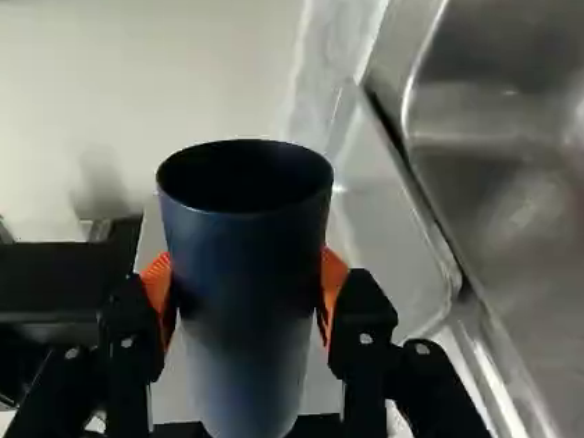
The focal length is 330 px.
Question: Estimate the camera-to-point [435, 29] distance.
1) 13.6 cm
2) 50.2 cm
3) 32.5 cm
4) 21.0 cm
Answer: 3) 32.5 cm

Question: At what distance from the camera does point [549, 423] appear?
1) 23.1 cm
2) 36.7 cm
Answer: 1) 23.1 cm

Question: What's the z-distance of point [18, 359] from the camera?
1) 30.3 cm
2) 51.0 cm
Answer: 2) 51.0 cm

